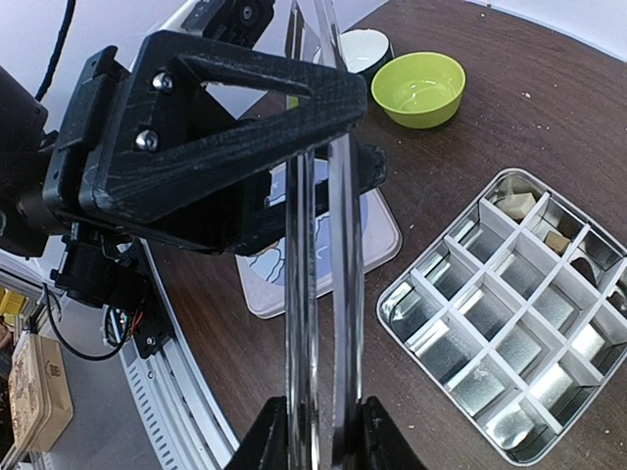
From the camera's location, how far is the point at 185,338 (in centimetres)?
38.5

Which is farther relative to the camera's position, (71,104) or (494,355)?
(494,355)

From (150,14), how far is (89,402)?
0.621 meters

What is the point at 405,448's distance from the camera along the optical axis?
2.45 inches

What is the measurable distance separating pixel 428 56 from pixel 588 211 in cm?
26.3

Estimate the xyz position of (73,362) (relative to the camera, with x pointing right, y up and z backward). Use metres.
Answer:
(-0.441, -0.235, -0.455)

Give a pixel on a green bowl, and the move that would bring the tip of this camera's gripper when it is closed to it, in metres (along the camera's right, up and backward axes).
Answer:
[423, 90], offset (0.135, 0.239, -0.300)

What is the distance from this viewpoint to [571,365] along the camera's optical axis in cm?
19.6

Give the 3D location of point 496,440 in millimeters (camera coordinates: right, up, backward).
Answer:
(147, -172, -211)

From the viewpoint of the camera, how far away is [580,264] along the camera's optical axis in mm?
224

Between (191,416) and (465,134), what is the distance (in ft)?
1.534

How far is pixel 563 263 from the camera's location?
8.29 inches

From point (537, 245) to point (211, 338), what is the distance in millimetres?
355

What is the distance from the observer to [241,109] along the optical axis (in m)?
0.543

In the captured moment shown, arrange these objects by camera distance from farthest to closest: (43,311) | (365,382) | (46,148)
(43,311)
(365,382)
(46,148)

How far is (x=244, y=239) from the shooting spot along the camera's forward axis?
5.47 inches

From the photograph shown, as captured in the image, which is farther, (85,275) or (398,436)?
(85,275)

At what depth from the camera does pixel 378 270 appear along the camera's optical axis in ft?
1.075
